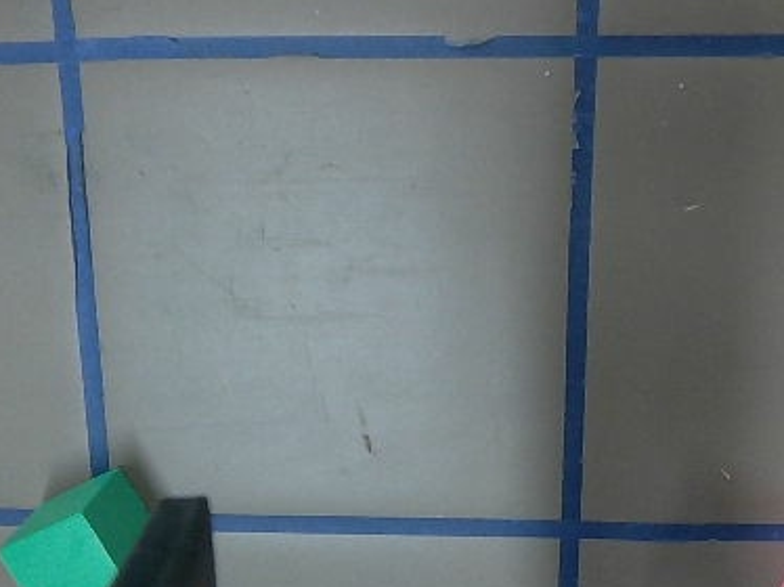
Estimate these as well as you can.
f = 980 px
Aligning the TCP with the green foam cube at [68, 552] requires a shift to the left.
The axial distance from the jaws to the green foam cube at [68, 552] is 26.5 centimetres.
